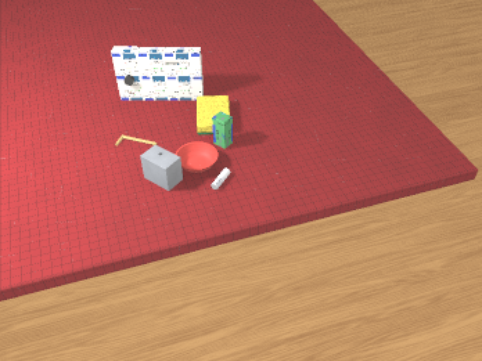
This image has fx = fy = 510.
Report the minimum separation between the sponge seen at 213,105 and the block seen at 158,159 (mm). 121
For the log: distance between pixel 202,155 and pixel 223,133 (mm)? 61
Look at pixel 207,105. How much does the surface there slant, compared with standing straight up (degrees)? 90
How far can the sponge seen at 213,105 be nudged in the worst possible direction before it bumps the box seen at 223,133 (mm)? 10
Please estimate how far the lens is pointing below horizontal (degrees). 44
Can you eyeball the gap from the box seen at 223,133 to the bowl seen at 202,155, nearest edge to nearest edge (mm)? 29
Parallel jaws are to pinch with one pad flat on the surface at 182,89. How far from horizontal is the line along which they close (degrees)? 0
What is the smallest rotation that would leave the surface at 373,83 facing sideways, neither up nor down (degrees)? 90
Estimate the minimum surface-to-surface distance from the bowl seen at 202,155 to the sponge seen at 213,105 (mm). 52
